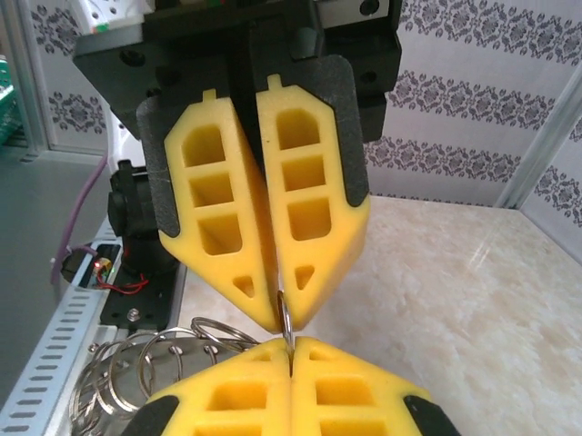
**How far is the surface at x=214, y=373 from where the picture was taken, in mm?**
It's 72 millimeters away.

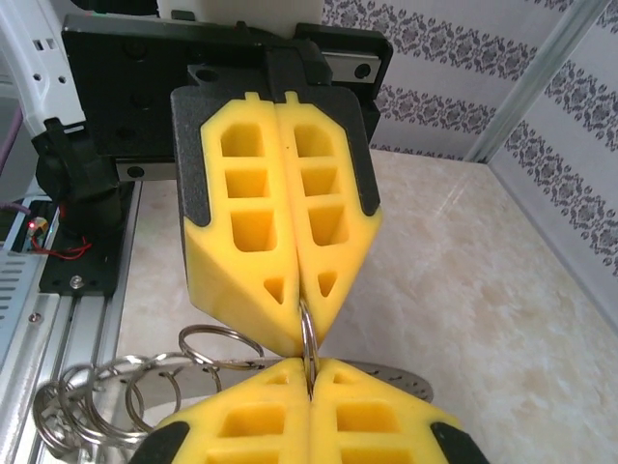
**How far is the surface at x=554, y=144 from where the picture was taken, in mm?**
It's 745 millimeters away.

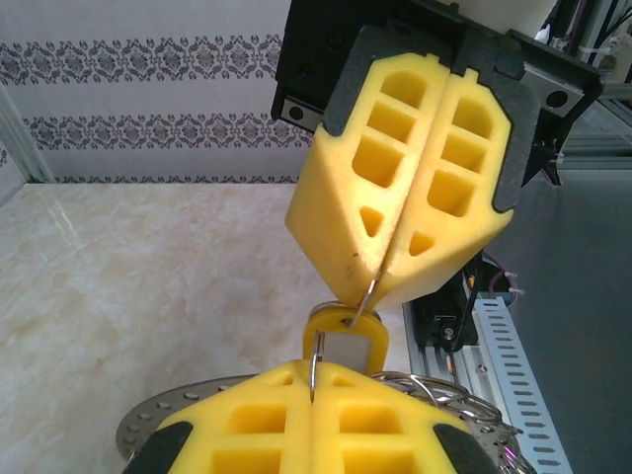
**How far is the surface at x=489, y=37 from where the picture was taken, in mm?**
It's 110 millimeters away.

